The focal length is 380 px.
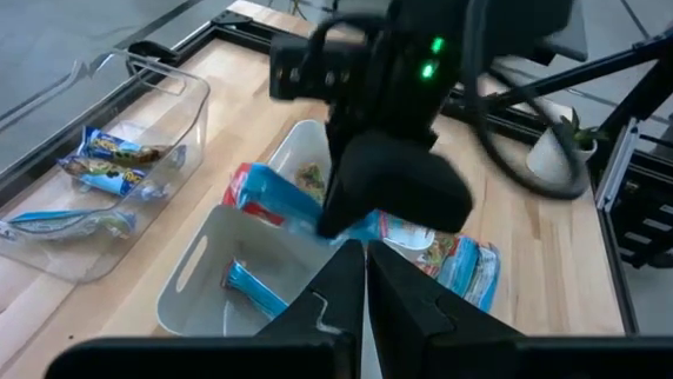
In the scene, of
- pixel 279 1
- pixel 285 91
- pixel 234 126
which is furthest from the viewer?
pixel 279 1

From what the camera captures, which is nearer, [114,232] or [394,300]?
[394,300]

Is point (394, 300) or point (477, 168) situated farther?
point (477, 168)

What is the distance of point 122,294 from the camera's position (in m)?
0.38

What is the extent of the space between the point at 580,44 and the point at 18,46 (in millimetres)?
2539

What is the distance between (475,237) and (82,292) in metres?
0.46

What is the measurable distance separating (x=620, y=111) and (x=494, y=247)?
342 mm

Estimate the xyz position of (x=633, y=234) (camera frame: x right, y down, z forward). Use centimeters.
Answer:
(56.4, 8.6, 72.6)

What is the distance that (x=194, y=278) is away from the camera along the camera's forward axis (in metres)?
0.35

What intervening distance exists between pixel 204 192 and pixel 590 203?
1.906 ft

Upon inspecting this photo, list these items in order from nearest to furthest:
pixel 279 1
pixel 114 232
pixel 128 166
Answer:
1. pixel 114 232
2. pixel 128 166
3. pixel 279 1

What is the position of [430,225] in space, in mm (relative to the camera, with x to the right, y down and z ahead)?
(44, 17, 181)

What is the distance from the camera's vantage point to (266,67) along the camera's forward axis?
0.69 meters

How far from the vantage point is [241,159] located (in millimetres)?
526

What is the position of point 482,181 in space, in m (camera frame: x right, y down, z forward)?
(0.225, -0.012, 0.590)

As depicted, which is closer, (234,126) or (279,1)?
(234,126)

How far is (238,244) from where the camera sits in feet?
1.33

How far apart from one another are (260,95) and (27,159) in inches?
12.91

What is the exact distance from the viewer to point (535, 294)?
47.0cm

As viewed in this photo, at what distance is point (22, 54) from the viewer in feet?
6.36

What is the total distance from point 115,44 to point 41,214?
217.5 centimetres

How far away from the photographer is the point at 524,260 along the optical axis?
1.647 ft

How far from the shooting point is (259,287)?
0.36 m
